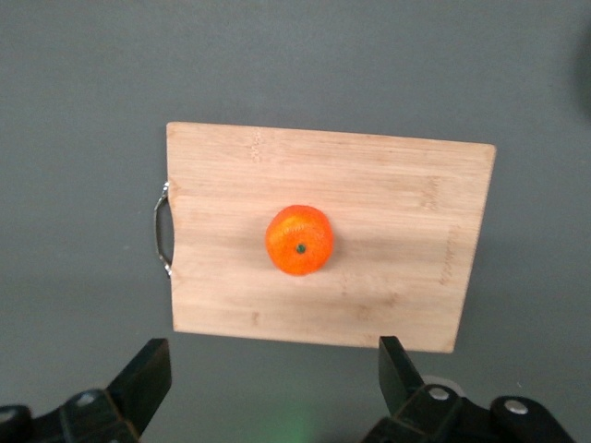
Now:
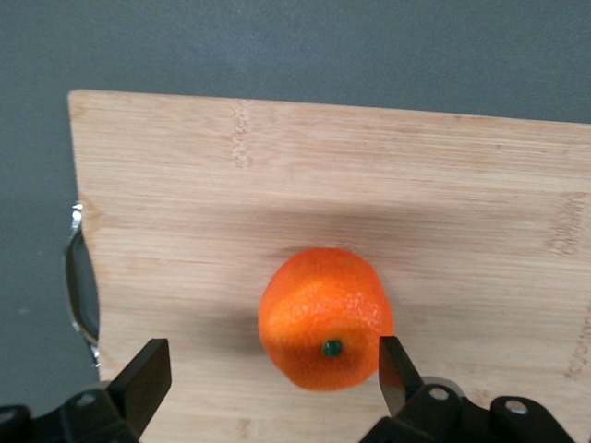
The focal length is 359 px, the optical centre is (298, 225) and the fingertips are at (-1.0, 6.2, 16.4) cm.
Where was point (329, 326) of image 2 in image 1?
[299, 237]
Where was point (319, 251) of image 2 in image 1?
[296, 206]
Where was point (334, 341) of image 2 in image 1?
[302, 244]
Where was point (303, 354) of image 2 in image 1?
[286, 251]
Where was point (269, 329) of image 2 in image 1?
[270, 241]
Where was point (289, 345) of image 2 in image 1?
[279, 247]
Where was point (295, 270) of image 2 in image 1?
[283, 213]
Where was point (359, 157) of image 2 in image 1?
[318, 157]
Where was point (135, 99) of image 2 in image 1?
[201, 126]
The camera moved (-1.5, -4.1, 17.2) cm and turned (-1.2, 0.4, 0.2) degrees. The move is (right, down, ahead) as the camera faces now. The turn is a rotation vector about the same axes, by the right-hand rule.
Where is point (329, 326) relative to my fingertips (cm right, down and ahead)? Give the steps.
In image 1: (299, 237)
Lens distortion: small
Corrected for the turn = (299, 237) rotated by (1.2, -0.4, -0.2) degrees = (297, 229)
Shift in y = 229 − 326 = -97 px
Pixels from centre = 229 − 225 = 4 px
Depth = (focal length × move down − pixels from centre × move ahead) ÷ shift = (359 × (-4.1) − 4 × 17.2) ÷ (-97) = (-1471.9 − 68.8) ÷ (-97) = -1540.7 ÷ (-97) = 15.9 cm
Right of the camera = (x − centre x) × depth ÷ focal length = (329 − 298) × 15.9 ÷ 359 = 1.4 cm
Down from the camera = (y − centre y) × depth ÷ focal length = (326 − 225) × 15.9 ÷ 359 = 4.5 cm
Offset = (right, down, depth) − fingertips = (1.4, 4.5, 15.9) − (-1.0, 6.2, 16.4) = (2.4, -1.7, -0.5) cm
Is that point where the fingertips would close? maybe
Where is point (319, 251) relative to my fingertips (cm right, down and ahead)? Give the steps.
In image 1: (296, 206)
Lens distortion: small
Corrected for the turn = (296, 206) rotated by (1.2, -0.4, -0.2) degrees = (293, 198)
Shift in y = 198 − 251 = -53 px
Pixels from centre = 198 − 225 = -27 px
Depth = (focal length × move down − pixels from centre × move ahead) ÷ shift = (359 × (-4.1) − (-27) × 17.2) ÷ (-53) = (-1471.9 − (-464.4)) ÷ (-53) = -1007.5 ÷ (-53) = 19.0 cm
Right of the camera = (x − centre x) × depth ÷ focal length = (319 − 298) × 19.0 ÷ 359 = 1.1 cm
Down from the camera = (y − centre y) × depth ÷ focal length = (251 − 225) × 19.0 ÷ 359 = 1.4 cm
Offset = (right, down, depth) − fingertips = (1.1, 1.4, 19.0) − (-1.0, 6.2, 16.4) = (2.1, -4.8, 2.6) cm
Is that point where the fingertips would close? no
